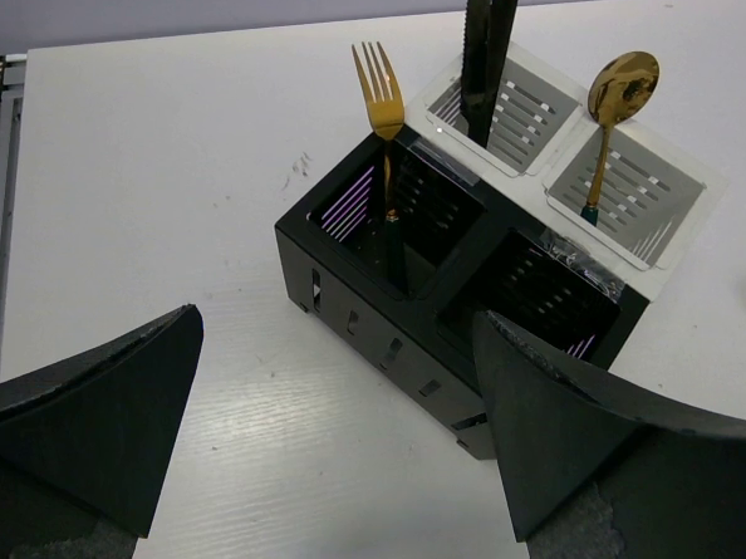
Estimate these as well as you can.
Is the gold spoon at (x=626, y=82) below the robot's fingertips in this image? No.
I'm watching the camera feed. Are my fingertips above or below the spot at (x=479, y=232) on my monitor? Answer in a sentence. The fingertips appear below the spot at (x=479, y=232) in the camera image.
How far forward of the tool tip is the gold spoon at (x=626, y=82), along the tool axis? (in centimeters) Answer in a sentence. For the fingertips to be even with the gold spoon at (x=626, y=82), the arm must advance 18.8 centimetres.
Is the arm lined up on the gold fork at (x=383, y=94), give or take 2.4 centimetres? no
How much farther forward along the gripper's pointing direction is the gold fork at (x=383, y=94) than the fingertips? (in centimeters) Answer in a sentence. The approach depth from the fingertips to the gold fork at (x=383, y=94) is about 17.9 centimetres.
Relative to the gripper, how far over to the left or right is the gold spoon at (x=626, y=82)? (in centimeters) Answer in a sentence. For the fingers to line up with the gold spoon at (x=626, y=82), the hand should shift 16.5 centimetres right.
